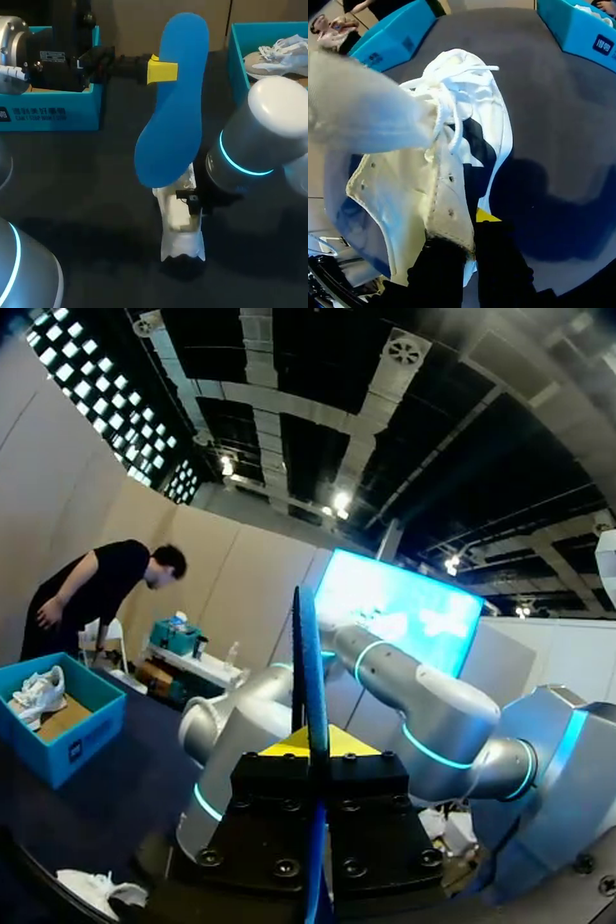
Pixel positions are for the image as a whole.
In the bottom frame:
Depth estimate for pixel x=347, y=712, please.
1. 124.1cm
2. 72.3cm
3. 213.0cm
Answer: 3.
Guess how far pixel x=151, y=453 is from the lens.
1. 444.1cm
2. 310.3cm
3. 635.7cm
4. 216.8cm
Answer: 1.
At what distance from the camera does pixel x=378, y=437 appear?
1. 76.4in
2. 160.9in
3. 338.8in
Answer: 2.
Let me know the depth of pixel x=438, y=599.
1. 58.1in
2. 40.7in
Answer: 1.
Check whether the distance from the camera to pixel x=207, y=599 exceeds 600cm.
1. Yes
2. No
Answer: 2.
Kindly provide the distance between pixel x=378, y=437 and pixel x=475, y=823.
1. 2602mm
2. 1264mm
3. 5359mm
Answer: 3.
